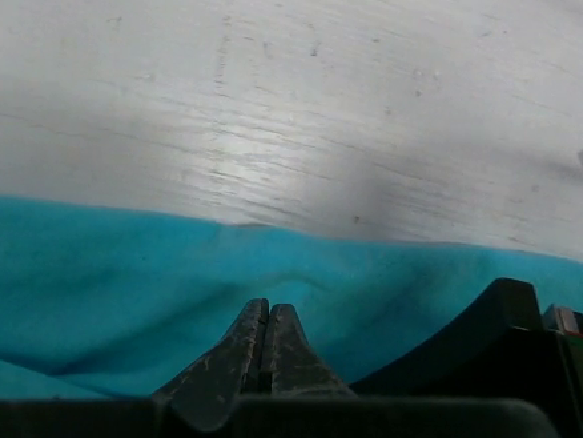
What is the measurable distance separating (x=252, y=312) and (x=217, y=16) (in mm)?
106

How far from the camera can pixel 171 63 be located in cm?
17.9

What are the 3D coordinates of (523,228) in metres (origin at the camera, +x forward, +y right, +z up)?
(0.222, 0.099, -0.004)

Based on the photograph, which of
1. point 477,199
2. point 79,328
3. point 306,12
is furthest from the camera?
point 477,199

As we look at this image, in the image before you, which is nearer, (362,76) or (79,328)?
(79,328)

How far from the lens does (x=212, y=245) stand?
183 mm

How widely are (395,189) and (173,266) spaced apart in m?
0.089

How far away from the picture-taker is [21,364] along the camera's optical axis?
0.547 ft

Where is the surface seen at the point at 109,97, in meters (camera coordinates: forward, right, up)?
(0.175, -0.060, 0.040)

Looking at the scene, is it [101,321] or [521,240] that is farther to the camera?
[521,240]

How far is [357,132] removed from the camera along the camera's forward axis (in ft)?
0.651

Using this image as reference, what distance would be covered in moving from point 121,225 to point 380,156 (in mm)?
98

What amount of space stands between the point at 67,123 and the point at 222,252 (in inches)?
2.60

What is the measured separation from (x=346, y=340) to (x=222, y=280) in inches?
2.10

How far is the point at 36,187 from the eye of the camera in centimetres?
17.1

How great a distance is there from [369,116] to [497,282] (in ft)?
0.270

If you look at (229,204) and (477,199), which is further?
(477,199)

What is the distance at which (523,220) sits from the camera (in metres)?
0.221

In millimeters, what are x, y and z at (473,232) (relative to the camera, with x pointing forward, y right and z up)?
(215, 75, -6)

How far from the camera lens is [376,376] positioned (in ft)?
0.559

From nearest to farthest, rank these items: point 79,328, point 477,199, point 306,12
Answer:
1. point 79,328
2. point 306,12
3. point 477,199

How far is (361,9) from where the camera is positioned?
0.195 m

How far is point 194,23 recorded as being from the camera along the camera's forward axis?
0.180 meters
